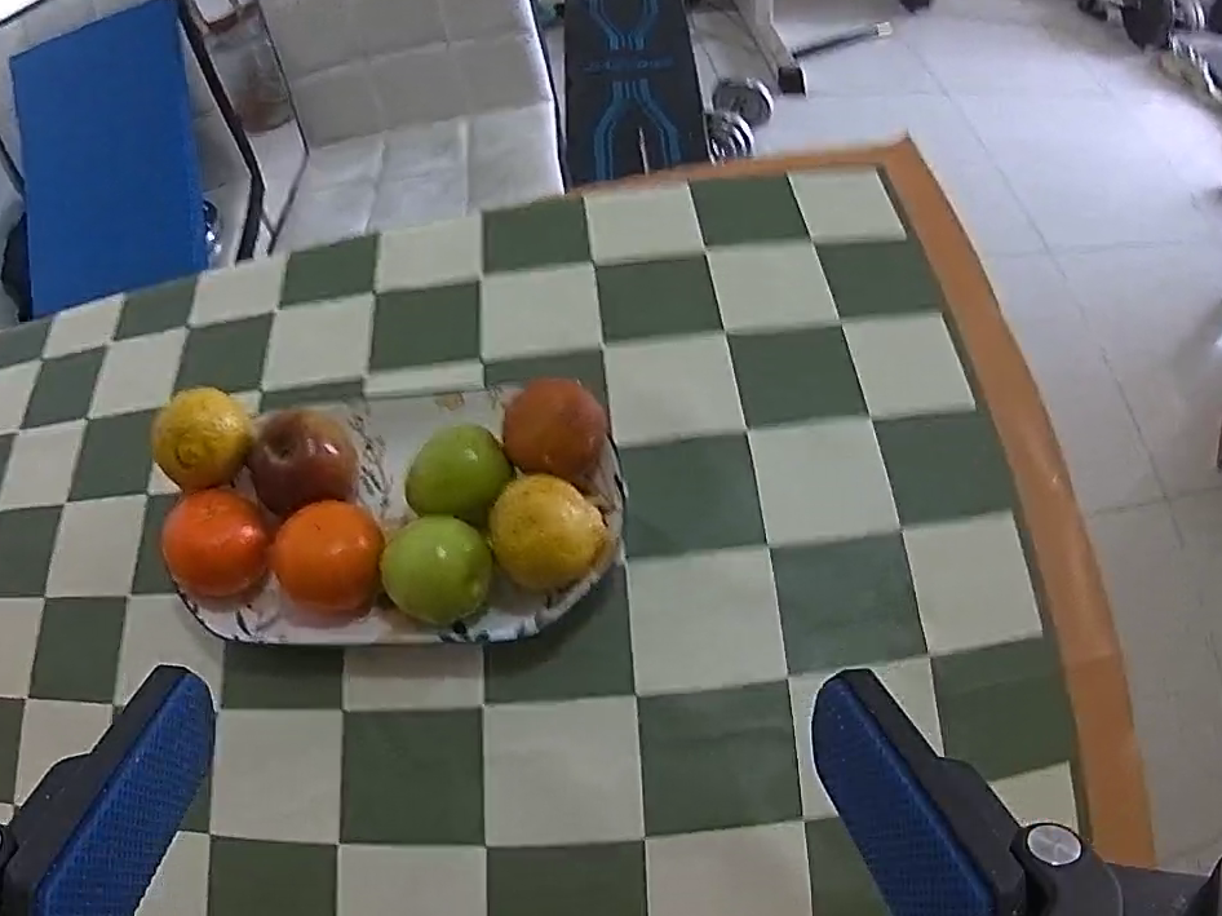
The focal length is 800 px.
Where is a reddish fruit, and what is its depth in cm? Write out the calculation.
Location: (553, 424)
Edges: (504, 415), (608, 441)
Apparent size = √((608 − 504)² + (441 − 415)²) = 107 px
True size ≈ 5.5 cm
Distance = focal length × true size ÷ apparent size = 800 × 5.5 ÷ 107 = 41.1 cm
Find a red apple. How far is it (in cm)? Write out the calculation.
Location: (302, 459)
Edges: (250, 472), (354, 445)
Apparent size = √((354 − 250)² + (472 − 445)²) = 107 px
True size ≈ 6.1 cm
Distance = focal length × true size ÷ apparent size = 800 × 6.1 ÷ 107 = 45.6 cm
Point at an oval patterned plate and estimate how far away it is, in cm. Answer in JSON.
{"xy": [286, 627], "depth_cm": 42.2}
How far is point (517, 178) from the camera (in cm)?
104.4
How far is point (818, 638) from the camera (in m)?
0.385
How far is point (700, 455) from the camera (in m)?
0.451
